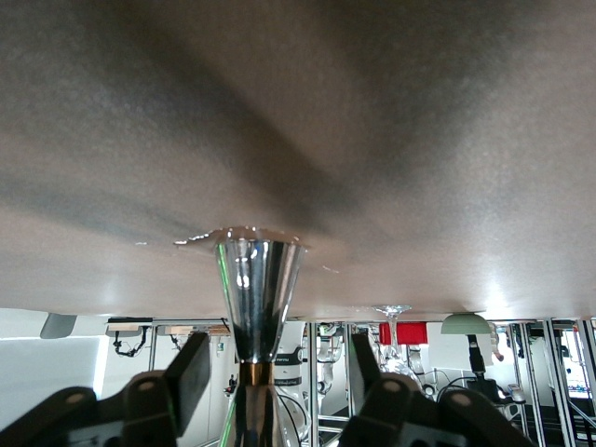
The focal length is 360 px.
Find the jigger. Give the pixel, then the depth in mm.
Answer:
(256,279), 142 mm

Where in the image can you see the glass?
[392, 320]

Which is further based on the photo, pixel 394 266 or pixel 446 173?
pixel 394 266

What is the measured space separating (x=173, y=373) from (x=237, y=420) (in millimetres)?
33

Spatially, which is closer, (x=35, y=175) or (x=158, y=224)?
(x=35, y=175)

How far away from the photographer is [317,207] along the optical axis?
0.353ft

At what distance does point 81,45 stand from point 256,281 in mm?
107

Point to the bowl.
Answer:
(466,323)

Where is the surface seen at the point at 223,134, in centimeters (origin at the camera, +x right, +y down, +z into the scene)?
(-1.4, -1.7, 6.6)

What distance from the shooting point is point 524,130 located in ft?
0.207

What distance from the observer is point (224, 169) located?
0.267 feet

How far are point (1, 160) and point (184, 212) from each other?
0.046 m

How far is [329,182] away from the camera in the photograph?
3.49 inches

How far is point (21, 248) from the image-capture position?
0.157 metres

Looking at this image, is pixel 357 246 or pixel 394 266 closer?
pixel 357 246

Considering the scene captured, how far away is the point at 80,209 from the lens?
109mm

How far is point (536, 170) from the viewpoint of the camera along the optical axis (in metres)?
0.079

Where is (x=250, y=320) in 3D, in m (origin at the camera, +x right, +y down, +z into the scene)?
(-0.021, 0.038, 0.146)

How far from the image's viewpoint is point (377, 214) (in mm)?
114

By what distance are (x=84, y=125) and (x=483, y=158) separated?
0.076 meters
